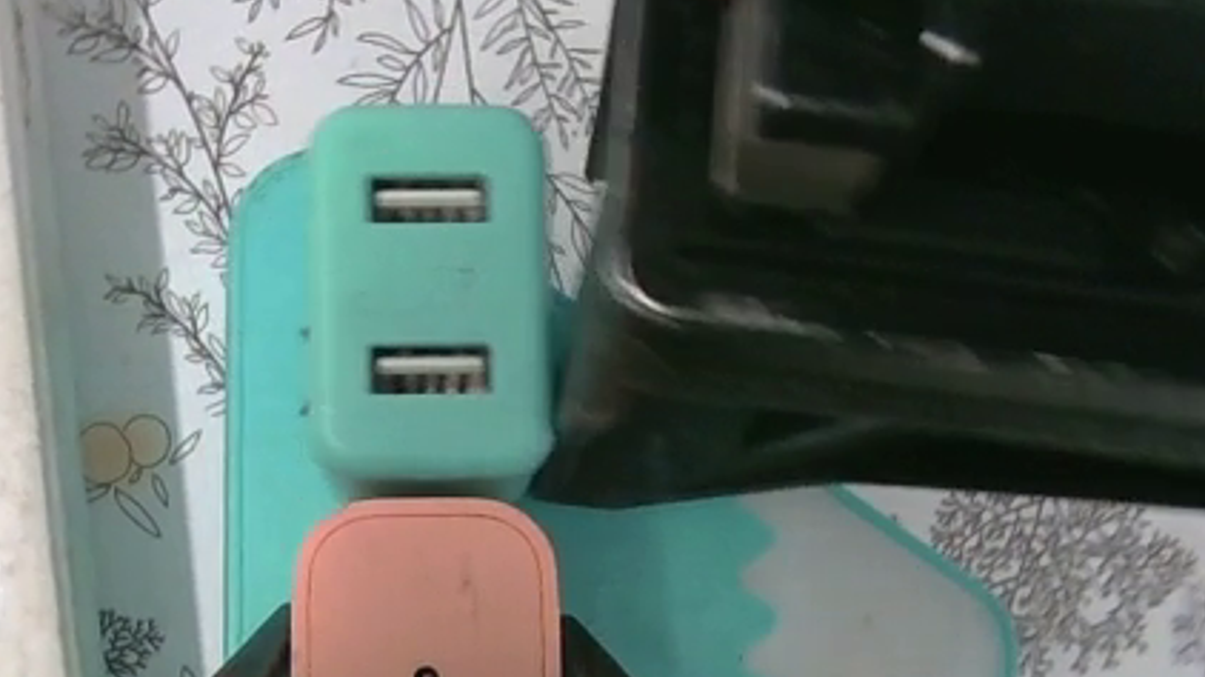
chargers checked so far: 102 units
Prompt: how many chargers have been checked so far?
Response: 102 units have been checked so far.

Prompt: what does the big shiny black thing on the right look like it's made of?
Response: glossy black plastic

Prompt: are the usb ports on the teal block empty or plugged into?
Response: they're empty

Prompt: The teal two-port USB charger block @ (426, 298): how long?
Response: Around 0.039m.

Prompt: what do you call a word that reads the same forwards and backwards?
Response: it's called a palindrome.

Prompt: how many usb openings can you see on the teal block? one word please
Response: two

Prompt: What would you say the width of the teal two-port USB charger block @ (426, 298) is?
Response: Around 0.025m.

